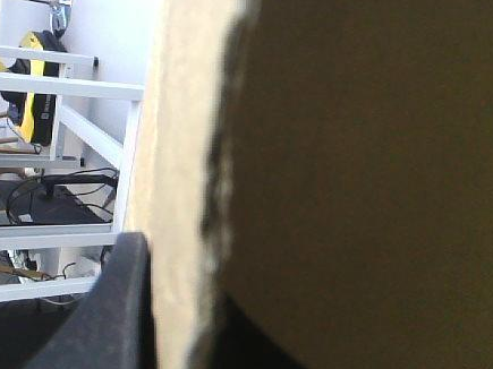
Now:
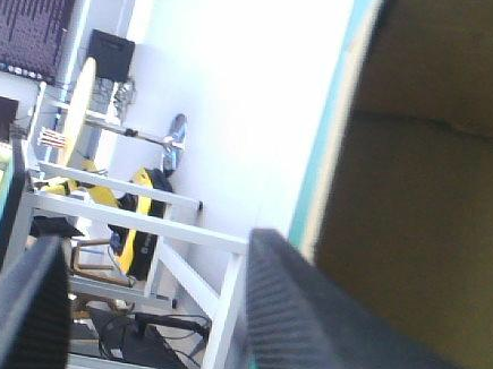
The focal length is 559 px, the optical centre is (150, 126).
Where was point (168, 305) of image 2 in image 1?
[76, 164]
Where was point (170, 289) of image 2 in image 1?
[76, 148]
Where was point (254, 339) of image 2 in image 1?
on the gripper
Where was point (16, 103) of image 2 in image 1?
out of view
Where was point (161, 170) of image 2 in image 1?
[51, 31]
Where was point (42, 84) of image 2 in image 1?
out of view
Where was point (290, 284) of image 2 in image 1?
on the gripper
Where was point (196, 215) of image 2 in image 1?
[93, 71]
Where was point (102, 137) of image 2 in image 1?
out of view
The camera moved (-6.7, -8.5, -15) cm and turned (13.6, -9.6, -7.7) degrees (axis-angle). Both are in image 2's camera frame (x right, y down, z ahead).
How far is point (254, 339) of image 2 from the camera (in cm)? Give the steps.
Match in image 1: it moves with the camera, so can't triangulate
Depth ≈ 11.3 cm
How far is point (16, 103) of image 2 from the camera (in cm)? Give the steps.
Match in image 1: out of view, so can't triangulate
Depth ≈ 533.0 cm
